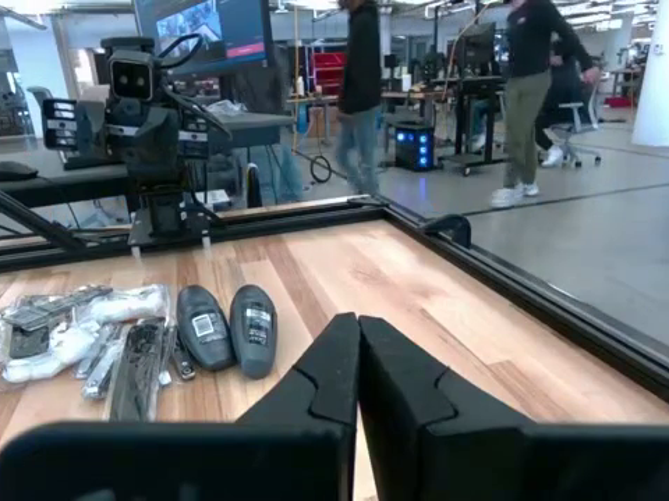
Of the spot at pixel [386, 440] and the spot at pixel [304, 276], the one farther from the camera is the spot at pixel [304, 276].
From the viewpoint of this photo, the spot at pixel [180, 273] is 24.2 in away.
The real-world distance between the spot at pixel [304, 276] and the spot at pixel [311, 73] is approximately 194.0 in.
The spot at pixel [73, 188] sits 38.1 in from the camera.
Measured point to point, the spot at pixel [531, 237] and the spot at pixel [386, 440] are 132.2 in apart.
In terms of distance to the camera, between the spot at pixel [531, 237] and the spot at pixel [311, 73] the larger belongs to the spot at pixel [311, 73].
